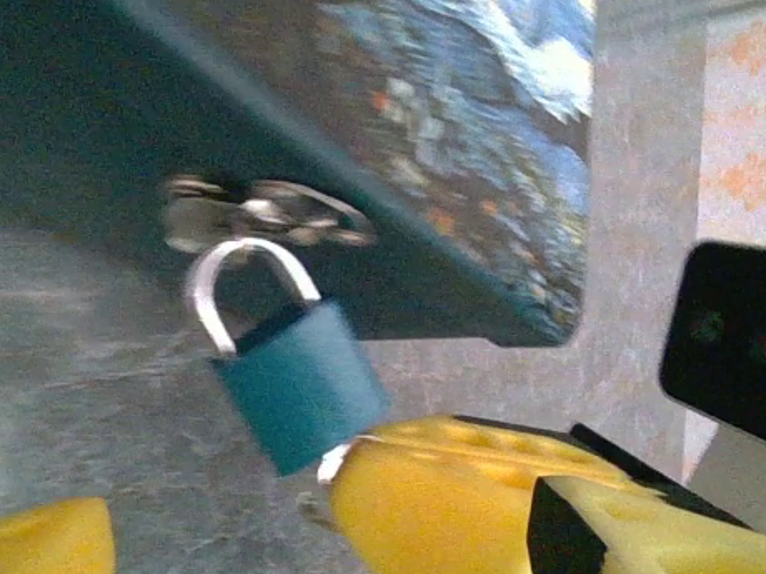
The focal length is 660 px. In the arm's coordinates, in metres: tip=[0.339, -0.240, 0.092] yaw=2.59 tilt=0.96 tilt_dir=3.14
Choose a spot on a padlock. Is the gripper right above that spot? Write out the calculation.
Padlock: pixel (302, 381)
Spot straight below the gripper: (43, 427)
Error right in the picture ≈ 0.013 m
Error up in the picture ≈ 0.015 m
Picture right, in the arm's axes = (cos(yaw), sin(yaw)) = (cos(2.59), sin(2.59)) = (-0.852, 0.524)
Picture up, in the arm's axes = (-sin(yaw), cos(yaw)) = (-0.524, -0.852)
Move = error right · picture right + error up · picture up = 0.013 · (-0.852, 0.524) + 0.015 · (-0.524, -0.852) = (-0.019, -0.006) m
Target = tip + move = (0.339, -0.240) + (-0.019, -0.006) = (0.320, -0.246) m
Distance to move = √((-0.019)² + (-0.006)²) = 0.01992 m
Lined up (within 0.02 m)? 0.01992 < 0.02, so yes
